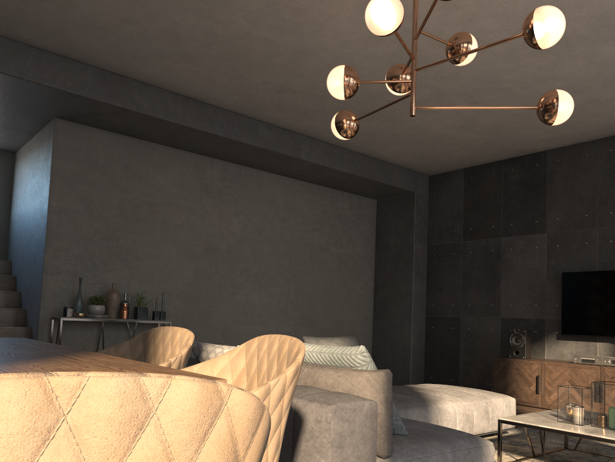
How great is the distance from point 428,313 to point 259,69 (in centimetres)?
432

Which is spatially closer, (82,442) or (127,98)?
(82,442)

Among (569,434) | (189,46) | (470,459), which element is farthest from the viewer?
(189,46)

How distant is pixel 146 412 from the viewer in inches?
15.4

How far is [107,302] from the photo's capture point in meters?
5.38

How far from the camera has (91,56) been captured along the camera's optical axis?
4.80 metres

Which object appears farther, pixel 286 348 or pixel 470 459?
pixel 470 459

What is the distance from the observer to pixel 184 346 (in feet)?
6.19

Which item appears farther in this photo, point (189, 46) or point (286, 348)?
point (189, 46)

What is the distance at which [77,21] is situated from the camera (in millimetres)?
4251

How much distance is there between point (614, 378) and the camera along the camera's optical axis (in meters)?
5.19

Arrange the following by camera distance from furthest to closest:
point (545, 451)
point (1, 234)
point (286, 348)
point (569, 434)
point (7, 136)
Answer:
1. point (1, 234)
2. point (7, 136)
3. point (545, 451)
4. point (569, 434)
5. point (286, 348)

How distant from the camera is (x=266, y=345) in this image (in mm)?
1551

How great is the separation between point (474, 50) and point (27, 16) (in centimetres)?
330

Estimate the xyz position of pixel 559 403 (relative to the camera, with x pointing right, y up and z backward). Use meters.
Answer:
(1.56, -1.07, -3.28)

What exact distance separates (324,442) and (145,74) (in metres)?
4.14

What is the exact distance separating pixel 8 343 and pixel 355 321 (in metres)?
6.39

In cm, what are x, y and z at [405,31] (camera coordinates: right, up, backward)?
(73, 148, -419)

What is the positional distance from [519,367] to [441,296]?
1752 millimetres

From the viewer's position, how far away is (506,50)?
14.5 ft

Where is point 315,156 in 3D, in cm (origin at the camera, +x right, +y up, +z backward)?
(10, 88, -659)

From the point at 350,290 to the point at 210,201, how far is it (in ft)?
8.28

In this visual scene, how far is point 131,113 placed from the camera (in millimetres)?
5229
